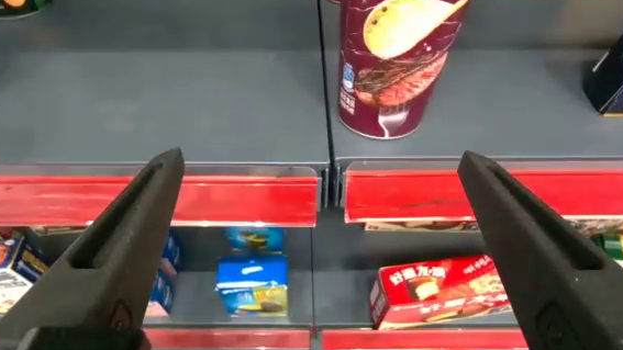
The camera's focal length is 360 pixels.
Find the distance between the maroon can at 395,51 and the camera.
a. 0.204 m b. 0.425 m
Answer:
a
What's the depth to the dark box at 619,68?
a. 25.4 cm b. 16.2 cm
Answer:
a
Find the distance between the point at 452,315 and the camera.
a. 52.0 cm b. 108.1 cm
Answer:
a
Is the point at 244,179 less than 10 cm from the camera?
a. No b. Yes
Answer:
a
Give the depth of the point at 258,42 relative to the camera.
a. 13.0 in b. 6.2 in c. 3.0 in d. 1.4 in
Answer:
a
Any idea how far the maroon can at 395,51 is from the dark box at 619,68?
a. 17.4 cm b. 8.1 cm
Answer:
a
